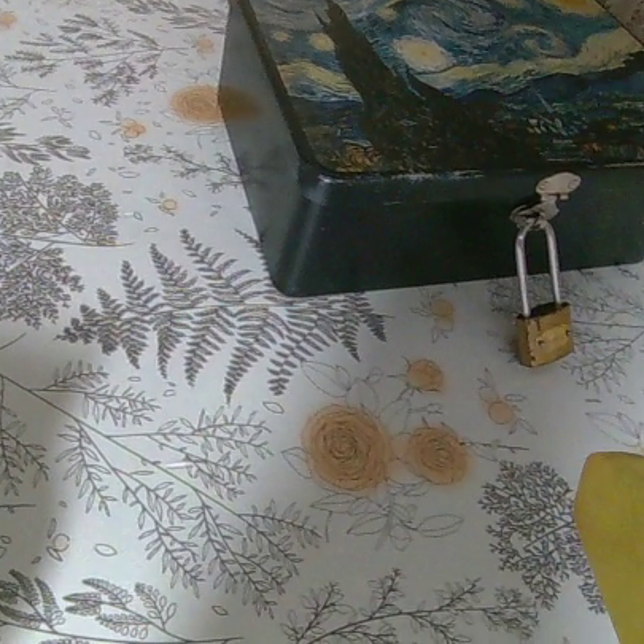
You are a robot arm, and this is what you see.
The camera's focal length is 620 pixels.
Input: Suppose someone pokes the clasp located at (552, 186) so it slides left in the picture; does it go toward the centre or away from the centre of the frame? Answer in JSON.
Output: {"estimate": "toward the centre"}
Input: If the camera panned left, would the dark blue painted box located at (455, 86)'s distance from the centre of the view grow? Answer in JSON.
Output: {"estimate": "yes"}
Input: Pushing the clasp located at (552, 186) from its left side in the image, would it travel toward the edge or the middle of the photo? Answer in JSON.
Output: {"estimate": "the edge"}
